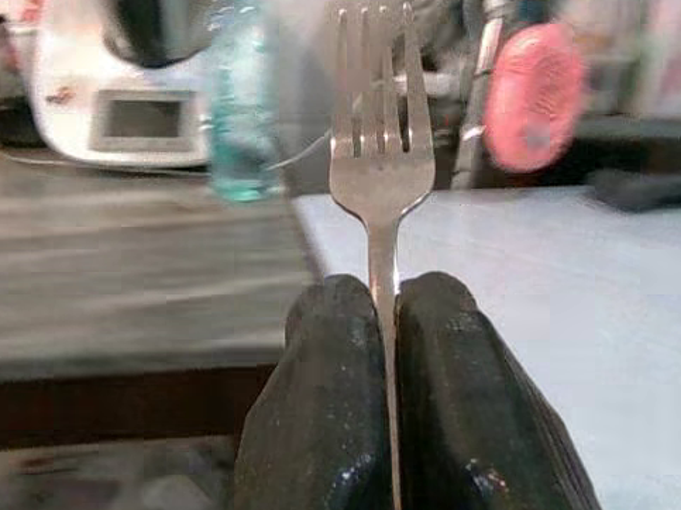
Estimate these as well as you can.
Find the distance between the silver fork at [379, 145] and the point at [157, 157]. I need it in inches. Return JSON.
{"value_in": 23.1}

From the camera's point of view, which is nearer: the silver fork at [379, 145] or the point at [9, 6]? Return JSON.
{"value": "silver fork at [379, 145]"}

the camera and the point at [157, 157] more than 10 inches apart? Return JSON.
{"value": true}

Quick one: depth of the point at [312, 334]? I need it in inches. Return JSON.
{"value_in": 2.9}

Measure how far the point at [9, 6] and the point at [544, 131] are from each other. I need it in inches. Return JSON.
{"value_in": 30.5}

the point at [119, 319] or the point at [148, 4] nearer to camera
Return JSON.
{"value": "point at [119, 319]"}

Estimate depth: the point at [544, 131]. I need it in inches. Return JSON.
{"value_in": 24.6}

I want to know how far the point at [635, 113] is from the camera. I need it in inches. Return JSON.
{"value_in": 28.2}

